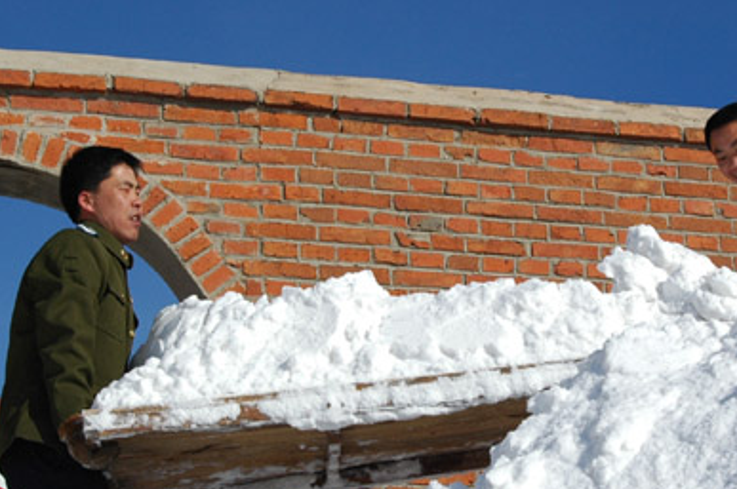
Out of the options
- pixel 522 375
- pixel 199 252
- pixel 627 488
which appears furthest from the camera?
pixel 199 252

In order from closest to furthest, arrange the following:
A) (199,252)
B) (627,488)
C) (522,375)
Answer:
(627,488)
(522,375)
(199,252)

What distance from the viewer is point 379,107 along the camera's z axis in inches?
245

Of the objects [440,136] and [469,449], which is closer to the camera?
[469,449]

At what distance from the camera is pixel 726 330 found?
3.07 meters

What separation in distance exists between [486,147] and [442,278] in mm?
673

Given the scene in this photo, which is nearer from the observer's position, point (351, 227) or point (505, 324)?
point (505, 324)

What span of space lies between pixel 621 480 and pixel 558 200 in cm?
376

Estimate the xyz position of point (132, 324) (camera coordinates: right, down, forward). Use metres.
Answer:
(-0.62, 0.21, 3.65)

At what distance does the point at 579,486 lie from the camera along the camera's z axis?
2629 mm

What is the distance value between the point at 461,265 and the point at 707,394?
11.1ft

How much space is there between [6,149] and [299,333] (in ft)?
9.75

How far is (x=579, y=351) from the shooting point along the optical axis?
3303 millimetres

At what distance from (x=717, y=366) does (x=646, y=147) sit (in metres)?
3.67

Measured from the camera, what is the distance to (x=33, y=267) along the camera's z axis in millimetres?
3484

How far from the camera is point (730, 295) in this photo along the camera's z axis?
3.27 meters

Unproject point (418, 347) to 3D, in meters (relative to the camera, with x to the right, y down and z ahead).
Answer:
(0.12, 0.26, 3.36)

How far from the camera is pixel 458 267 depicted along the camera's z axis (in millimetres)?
6124

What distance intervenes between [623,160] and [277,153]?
1.64m

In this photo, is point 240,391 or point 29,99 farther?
point 29,99

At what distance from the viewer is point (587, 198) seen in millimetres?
6301

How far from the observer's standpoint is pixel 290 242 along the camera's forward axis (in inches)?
239

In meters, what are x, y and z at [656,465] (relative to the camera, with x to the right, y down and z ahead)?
(0.56, 0.43, 2.61)
